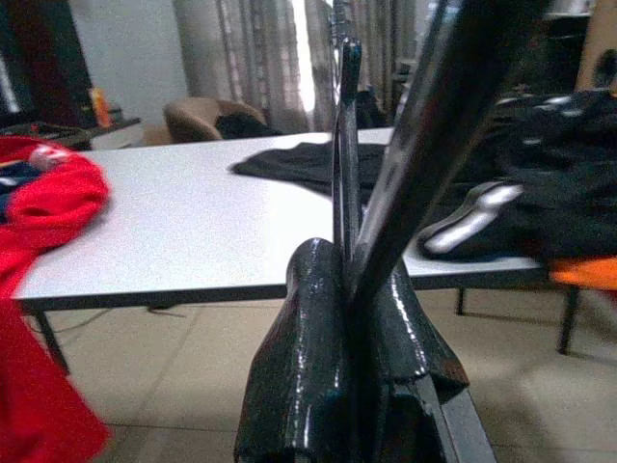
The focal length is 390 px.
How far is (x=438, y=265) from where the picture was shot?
340mm

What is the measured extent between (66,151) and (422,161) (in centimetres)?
62.1

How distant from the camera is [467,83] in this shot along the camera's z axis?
0.222 feet

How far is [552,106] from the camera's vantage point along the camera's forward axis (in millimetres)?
436

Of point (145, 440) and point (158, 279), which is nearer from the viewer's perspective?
point (158, 279)

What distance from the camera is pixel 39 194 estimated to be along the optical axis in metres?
0.449

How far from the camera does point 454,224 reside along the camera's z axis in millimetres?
352

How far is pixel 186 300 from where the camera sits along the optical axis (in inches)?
14.09

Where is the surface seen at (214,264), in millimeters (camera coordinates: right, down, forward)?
(-99, 34, 396)

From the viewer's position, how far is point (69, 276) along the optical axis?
0.391 metres

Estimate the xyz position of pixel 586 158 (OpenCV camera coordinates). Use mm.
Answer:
(287, -76, 407)

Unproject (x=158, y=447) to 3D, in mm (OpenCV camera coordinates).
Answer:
(-394, 552, 992)

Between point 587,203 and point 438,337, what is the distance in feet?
1.122

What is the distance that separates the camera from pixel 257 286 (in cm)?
35.4

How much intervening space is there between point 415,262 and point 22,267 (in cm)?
39.6

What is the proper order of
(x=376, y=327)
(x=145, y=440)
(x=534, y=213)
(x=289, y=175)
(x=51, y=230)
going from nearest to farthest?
1. (x=376, y=327)
2. (x=534, y=213)
3. (x=51, y=230)
4. (x=289, y=175)
5. (x=145, y=440)

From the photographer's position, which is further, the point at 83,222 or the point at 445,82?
the point at 83,222

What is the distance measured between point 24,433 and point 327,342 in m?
0.437

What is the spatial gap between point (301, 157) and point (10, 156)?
43.9 cm

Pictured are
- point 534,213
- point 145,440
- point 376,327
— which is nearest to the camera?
point 376,327

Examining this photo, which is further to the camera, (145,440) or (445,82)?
(145,440)

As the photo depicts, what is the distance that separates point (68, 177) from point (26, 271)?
0.154m

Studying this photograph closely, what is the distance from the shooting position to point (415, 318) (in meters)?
0.066
